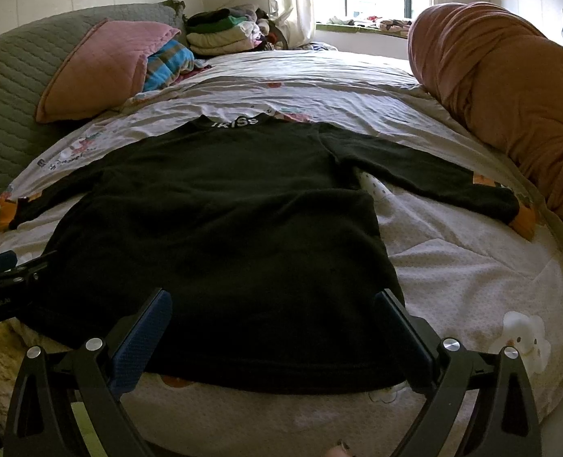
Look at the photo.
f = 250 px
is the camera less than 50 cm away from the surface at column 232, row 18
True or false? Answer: False.
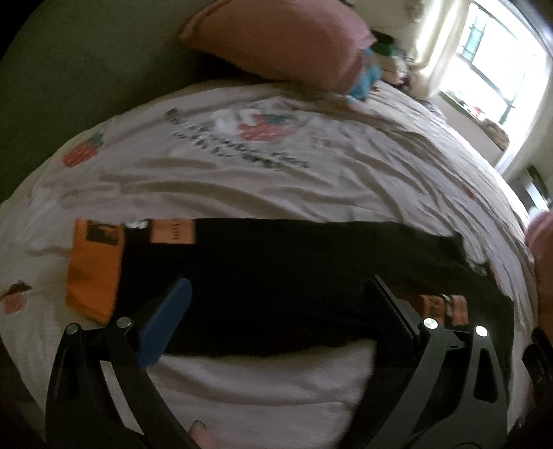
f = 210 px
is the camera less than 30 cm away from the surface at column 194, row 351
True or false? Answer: True.
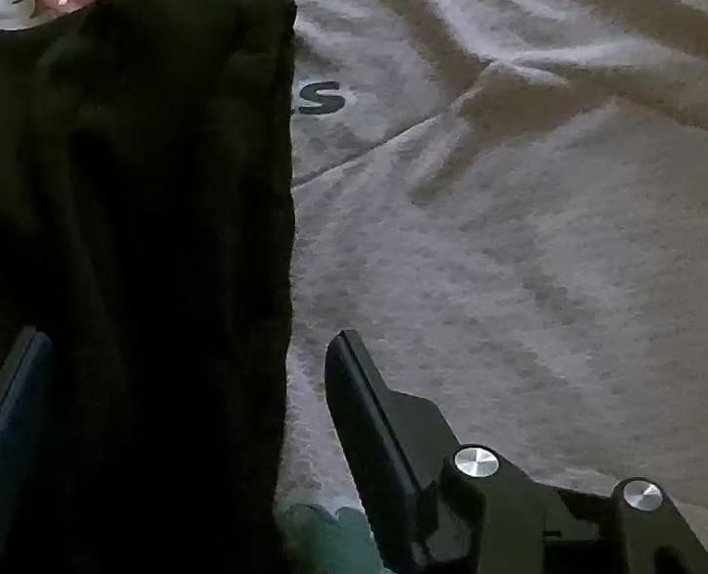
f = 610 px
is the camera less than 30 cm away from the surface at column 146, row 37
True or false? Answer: True.
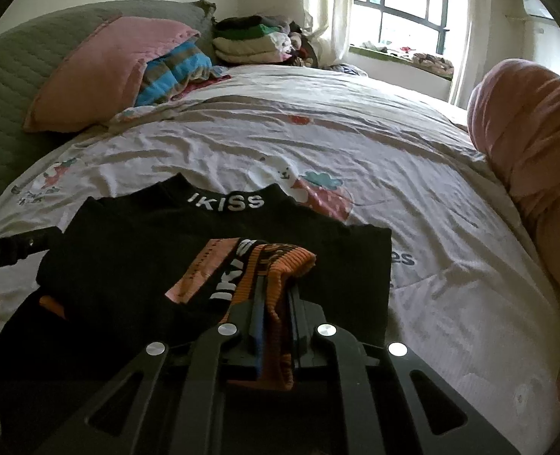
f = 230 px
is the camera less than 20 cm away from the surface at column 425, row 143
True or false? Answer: False.
